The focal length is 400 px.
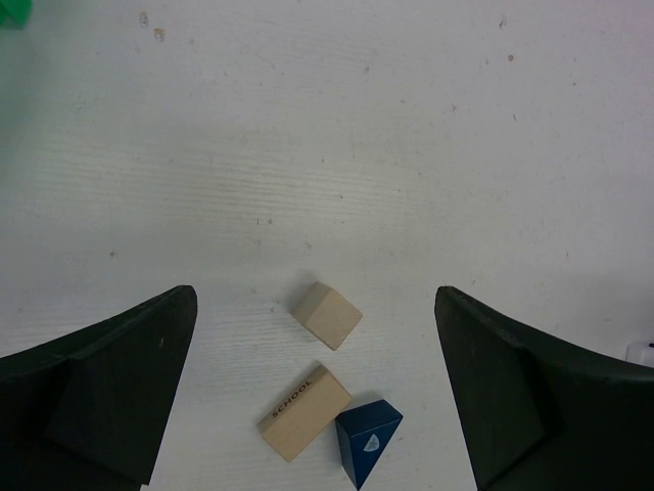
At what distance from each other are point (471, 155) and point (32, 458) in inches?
12.22

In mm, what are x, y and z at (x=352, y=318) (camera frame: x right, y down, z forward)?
(12, 44, 253)

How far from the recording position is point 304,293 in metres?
0.272

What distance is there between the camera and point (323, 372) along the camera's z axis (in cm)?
27.0

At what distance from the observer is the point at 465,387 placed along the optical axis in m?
0.119

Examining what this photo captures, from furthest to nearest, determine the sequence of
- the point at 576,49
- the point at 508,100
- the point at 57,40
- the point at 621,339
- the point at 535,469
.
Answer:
the point at 621,339
the point at 576,49
the point at 508,100
the point at 57,40
the point at 535,469

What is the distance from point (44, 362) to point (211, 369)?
0.187 metres

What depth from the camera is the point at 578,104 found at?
0.346 meters

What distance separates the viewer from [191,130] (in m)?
0.242

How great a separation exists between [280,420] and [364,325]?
8.5 cm

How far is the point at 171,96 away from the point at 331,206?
0.120 meters

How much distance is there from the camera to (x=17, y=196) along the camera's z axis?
21.5 cm

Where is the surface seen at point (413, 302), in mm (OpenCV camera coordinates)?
(60, 40, 301)

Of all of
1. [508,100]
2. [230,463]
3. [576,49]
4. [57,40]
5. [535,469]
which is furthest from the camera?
[576,49]

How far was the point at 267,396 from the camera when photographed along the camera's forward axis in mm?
267

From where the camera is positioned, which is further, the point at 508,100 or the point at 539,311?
the point at 539,311

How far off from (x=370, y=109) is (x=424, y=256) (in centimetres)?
11.4

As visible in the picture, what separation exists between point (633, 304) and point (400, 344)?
0.257m

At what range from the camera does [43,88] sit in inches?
8.51

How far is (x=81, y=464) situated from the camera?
3.26 inches

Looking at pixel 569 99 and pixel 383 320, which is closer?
pixel 383 320

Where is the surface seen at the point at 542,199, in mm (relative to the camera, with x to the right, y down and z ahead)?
(178, -41, 337)

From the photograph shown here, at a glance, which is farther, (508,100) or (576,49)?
(576,49)
